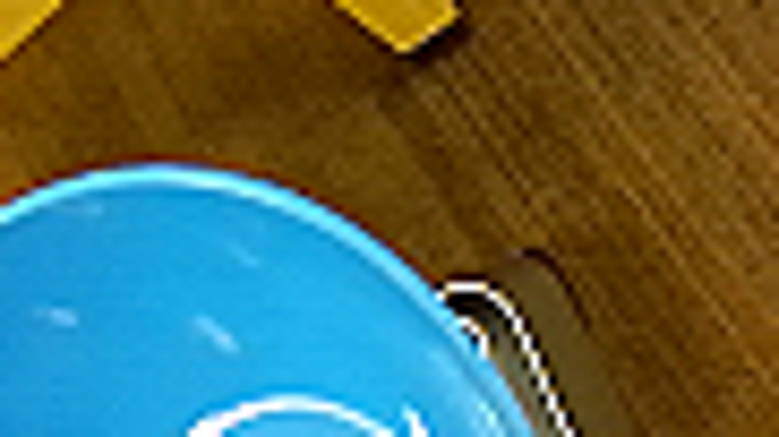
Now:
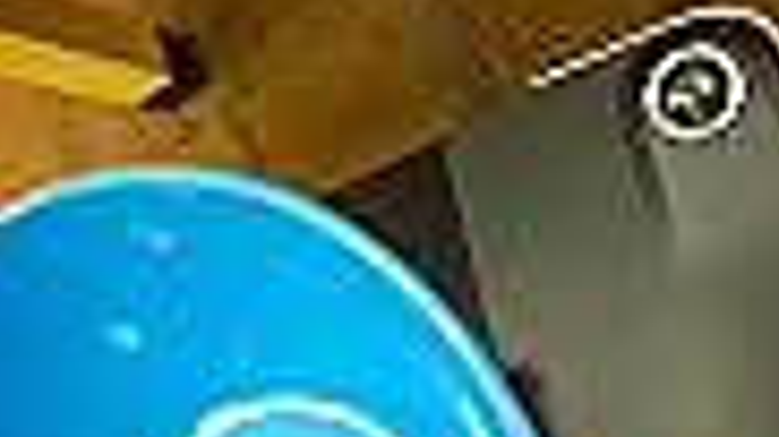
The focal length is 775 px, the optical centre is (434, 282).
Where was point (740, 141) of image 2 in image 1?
hidden
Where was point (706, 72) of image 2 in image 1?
hidden
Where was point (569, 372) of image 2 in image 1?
out of view
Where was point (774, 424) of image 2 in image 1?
out of view
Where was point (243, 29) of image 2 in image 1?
hidden
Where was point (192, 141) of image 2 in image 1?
hidden
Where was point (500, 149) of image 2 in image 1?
hidden
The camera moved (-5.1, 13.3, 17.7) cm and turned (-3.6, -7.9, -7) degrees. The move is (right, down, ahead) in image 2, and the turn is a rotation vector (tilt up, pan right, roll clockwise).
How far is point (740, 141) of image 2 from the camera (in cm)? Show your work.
Match in image 1: hidden, so can't triangulate
Depth ≈ 44.3 cm
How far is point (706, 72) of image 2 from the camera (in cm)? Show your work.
Match in image 1: hidden, so can't triangulate
Depth ≈ 44.2 cm
